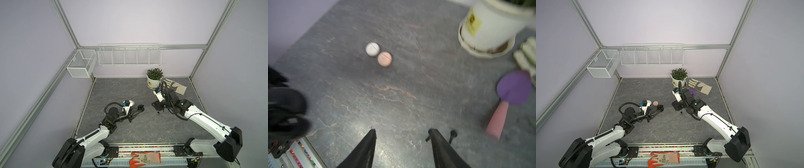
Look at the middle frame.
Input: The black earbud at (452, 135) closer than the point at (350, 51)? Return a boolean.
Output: True
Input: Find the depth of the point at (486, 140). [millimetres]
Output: 243 mm
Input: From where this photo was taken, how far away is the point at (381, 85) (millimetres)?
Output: 321 mm
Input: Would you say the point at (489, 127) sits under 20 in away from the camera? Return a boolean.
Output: True
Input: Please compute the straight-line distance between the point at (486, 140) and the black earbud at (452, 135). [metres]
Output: 0.085 m
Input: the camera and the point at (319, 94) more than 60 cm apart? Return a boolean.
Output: False
